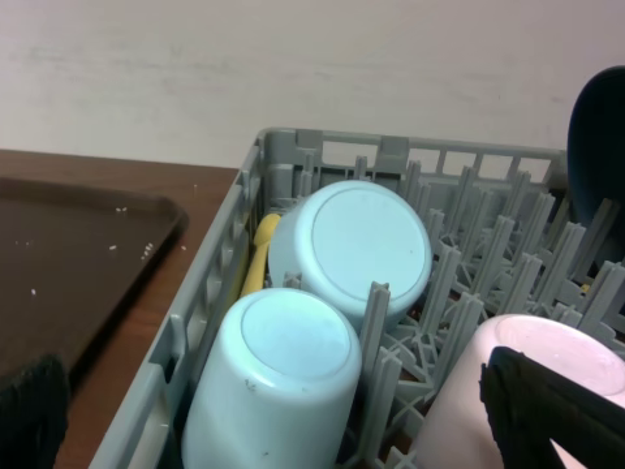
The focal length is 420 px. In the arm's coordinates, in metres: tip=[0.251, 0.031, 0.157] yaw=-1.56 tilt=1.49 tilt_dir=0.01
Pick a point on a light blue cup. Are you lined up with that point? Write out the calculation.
Light blue cup: at (350, 241)
Spot straight below the gripper: below the picture
Gap right in the picture ≈ 0.056 m
Gap up in the picture ≈ 0.179 m
Picture right, in the arm's axes = (cos(yaw), sin(yaw)) = (cos(-1.56), sin(-1.56)) = (0.011, -1.000)
Picture up, in the arm's axes = (-sin(yaw), cos(yaw)) = (1.000, 0.011)
Move = gap right × picture right + gap up × picture up = 0.056 × (0.011, -1.000) + 0.179 × (1.000, 0.011) = (0.180, -0.054) m
New position = tip + move = (0.251, 0.031) + (0.180, -0.054) = (0.431, -0.023) m
Distance to move = √(0.180² + (-0.054)²) = 0.188 m
Lined up (within 0.02 m)? 0.188 ≥ 0.02, so no
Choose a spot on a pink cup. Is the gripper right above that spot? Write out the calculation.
Pink cup: at (455, 443)
Spot straight below the gripper: below the picture
Gap right in the picture ≈ 0.079 m
Gap up in the picture ≈ 0.044 m
Picture right, in the arm's axes = (cos(yaw), sin(yaw)) = (cos(-1.56), sin(-1.56)) = (0.011, -1.000)
Picture up, in the arm's axes = (-sin(yaw), cos(yaw)) = (1.000, 0.011)
Move = gap right × picture right + gap up × picture up = 0.079 × (0.011, -1.000) + 0.044 × (1.000, 0.011) = (0.045, -0.079) m
New position = tip + move = (0.251, 0.031) + (0.045, -0.079) = (0.296, -0.048) m
Distance to move = √(0.045² + (-0.079)²) = 0.091 m
Lined up (within 0.02 m)? 0.091 ≥ 0.02, so no
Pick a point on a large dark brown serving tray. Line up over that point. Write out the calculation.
Large dark brown serving tray: at (0, 271)
Spot straight below the gripper: below the picture
Gap right in the picture ≈ -0.248 m
Gap up in the picture ≈ 0.257 m
Picture right, in the arm's axes = (cos(yaw), sin(yaw)) = (cos(-1.56), sin(-1.56)) = (0.011, -1.000)
Picture up, in the arm's axes = (-sin(yaw), cos(yaw)) = (1.000, 0.011)
Move = gap right × picture right + gap up × picture up = -0.248 × (0.011, -1.000) + 0.257 × (1.000, 0.011) = (0.254, 0.251) m
New position = tip + move = (0.251, 0.031) + (0.254, 0.251) = (0.505, 0.282) m
Distance to move = √(0.254² + 0.251²) = 0.357 m
Lined up to begin with (within 0.02 m)? 0.357 ≥ 0.02, so no
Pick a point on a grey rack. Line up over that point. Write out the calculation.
Grey rack: at (498, 235)
Spot straight below the gripper: below the picture
Gap right in the picture ≈ 0.197 m
Gap up in the picture ≈ 0.247 m
Picture right, in the arm's axes = (cos(yaw), sin(yaw)) = (cos(-1.56), sin(-1.56)) = (0.011, -1.000)
Picture up, in the arm's axes = (-sin(yaw), cos(yaw)) = (1.000, 0.011)
Move = gap right × picture right + gap up × picture up = 0.197 × (0.011, -1.000) + 0.247 × (1.000, 0.011) = (0.249, -0.194) m
New position = tip + move = (0.251, 0.031) + (0.249, -0.194) = (0.500, -0.163) m
Distance to move = √(0.249² + (-0.194)²) = 0.316 m
Lined up to begin with (within 0.02 m)? 0.316 ≥ 0.02, so no
